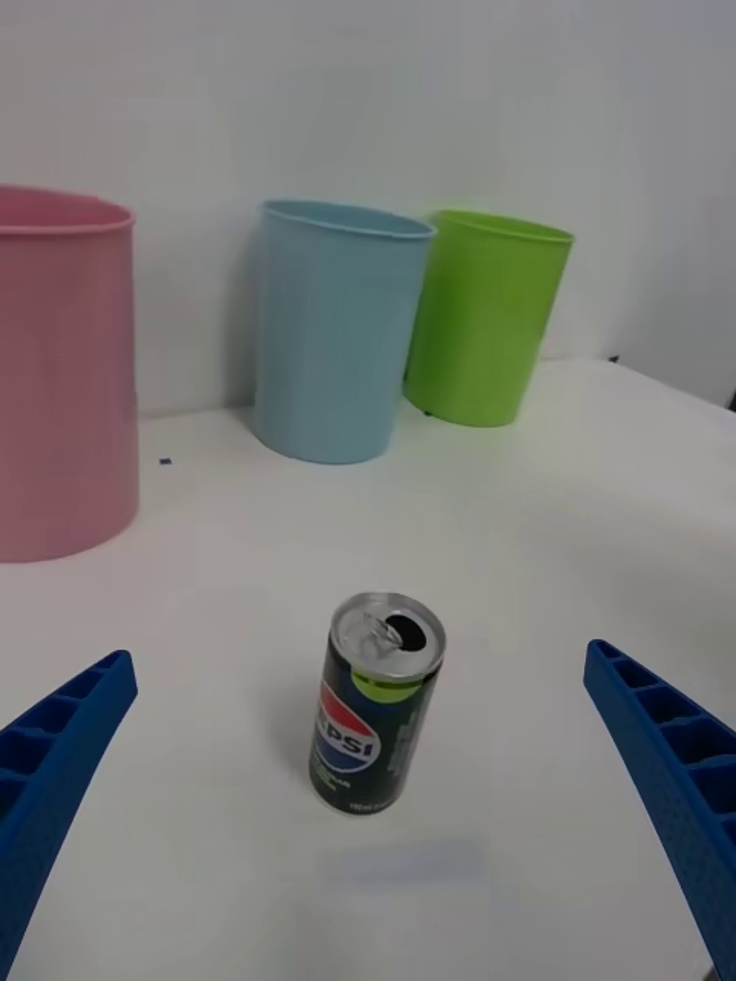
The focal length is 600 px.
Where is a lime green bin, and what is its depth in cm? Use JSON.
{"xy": [483, 316], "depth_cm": 67.8}
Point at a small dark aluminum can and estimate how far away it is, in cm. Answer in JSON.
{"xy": [379, 725], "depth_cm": 26.2}
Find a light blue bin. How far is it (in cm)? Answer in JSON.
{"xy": [335, 330], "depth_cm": 54.1}
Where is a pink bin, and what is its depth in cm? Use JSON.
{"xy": [60, 376], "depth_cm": 37.3}
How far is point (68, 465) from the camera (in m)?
0.41
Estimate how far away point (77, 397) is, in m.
0.39
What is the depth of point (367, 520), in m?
0.54
